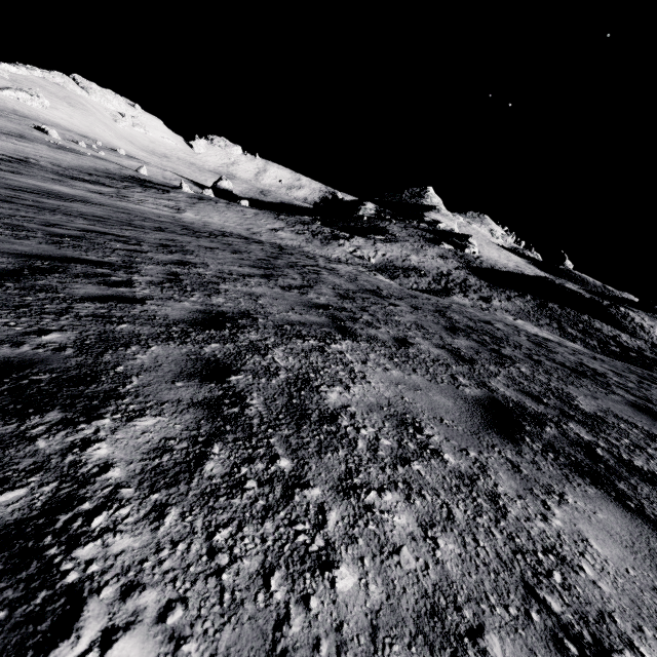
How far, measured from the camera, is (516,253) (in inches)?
2985

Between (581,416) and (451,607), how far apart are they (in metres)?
4.09

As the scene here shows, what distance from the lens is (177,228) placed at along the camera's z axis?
48.6 feet

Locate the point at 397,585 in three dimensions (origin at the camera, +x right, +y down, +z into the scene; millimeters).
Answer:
(224, 830, 1061)

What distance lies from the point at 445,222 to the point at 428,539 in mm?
69283

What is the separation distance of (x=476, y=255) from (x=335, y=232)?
2559 centimetres

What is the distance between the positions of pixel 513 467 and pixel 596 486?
72 cm

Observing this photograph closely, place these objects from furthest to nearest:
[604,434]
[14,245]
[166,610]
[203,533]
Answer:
[14,245] → [604,434] → [203,533] → [166,610]

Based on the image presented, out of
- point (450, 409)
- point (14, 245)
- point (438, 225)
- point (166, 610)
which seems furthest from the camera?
point (438, 225)

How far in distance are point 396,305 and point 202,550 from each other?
1003 cm

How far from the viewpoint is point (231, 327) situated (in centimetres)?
348

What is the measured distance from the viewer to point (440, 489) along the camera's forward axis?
1684 millimetres

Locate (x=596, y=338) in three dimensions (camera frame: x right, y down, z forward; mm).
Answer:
(18195, 661, 22266)

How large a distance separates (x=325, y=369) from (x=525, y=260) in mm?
78810

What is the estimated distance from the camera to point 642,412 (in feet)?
17.5

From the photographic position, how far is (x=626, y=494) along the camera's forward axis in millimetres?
2379

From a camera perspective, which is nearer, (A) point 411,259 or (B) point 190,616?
(B) point 190,616

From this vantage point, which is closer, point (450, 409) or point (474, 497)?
point (474, 497)

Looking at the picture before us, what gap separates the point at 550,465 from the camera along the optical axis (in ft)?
8.07

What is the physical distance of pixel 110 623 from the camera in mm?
736

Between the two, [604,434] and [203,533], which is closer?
[203,533]

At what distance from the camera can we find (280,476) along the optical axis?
1.39 meters

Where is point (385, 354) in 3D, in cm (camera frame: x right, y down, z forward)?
(76, 35, 438)
